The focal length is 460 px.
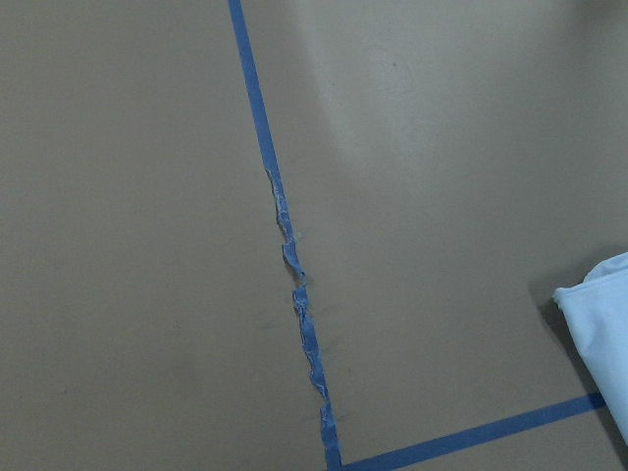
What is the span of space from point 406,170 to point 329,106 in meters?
0.078

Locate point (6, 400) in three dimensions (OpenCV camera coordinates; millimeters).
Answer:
(-172, 91, 253)

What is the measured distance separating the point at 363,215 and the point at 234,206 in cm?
9.2

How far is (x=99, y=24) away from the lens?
0.349 m

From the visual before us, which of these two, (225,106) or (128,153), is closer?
(128,153)

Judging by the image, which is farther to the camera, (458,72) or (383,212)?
(458,72)

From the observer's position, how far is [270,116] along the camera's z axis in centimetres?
34.4

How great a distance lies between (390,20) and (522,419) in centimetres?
33.2

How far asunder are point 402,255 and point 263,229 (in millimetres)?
99

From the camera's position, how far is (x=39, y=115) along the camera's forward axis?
12.40 inches

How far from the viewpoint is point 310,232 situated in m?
0.317

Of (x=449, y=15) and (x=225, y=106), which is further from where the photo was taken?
(x=449, y=15)

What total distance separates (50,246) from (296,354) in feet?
0.553

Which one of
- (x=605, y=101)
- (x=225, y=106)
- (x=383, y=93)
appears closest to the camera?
(x=225, y=106)

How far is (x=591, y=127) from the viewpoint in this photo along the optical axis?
39.4 centimetres

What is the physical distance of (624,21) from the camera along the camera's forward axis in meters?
0.450

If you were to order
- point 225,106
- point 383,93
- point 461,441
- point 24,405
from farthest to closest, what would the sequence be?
point 383,93 > point 225,106 > point 461,441 > point 24,405

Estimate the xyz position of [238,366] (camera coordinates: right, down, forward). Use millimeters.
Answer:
(-46, 78, 279)

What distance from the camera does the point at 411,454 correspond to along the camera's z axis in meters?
0.278

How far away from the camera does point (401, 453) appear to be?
0.277 m

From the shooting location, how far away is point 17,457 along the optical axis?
0.802ft

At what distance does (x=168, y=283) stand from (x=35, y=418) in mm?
102

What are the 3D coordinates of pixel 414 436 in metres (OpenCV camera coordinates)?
(0.062, 0.122, 0.281)
